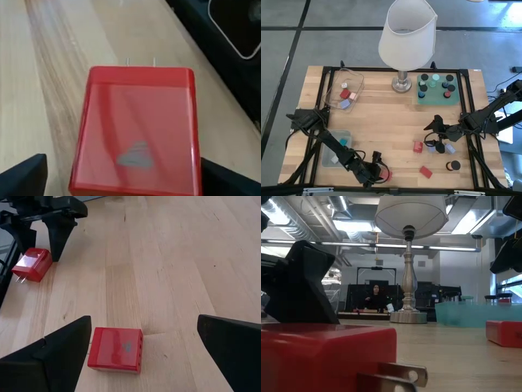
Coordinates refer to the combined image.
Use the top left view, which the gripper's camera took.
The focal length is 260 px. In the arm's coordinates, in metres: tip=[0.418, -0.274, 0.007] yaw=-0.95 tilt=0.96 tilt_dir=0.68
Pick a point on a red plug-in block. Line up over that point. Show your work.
Red plug-in block: pixel (137, 138)
Going straight down, the gripper lands at: (116, 166)
Gap right in the picture ≈ 0.008 m
Gap up in the picture ≈ 0.001 m
Picture right, in the arm's axes = (cos(yaw), sin(yaw)) = (cos(-0.95), sin(-0.95)) = (0.582, -0.813)
Picture up, in the arm's axes = (-sin(yaw), cos(yaw)) = (0.813, 0.582)
Move = gap right × picture right + gap up × picture up = 0.008 × (0.582, -0.813) + 0.001 × (0.813, 0.582) = (0.005, -0.006) m
Goal = tip + move = (0.418, -0.274) + (0.005, -0.006) = (0.423, -0.280) m
Distance to move = √(0.005² + (-0.006)²) = 0.008 m
Lined up before moving (within 0.02 m)? 0.008 < 0.02, so yes
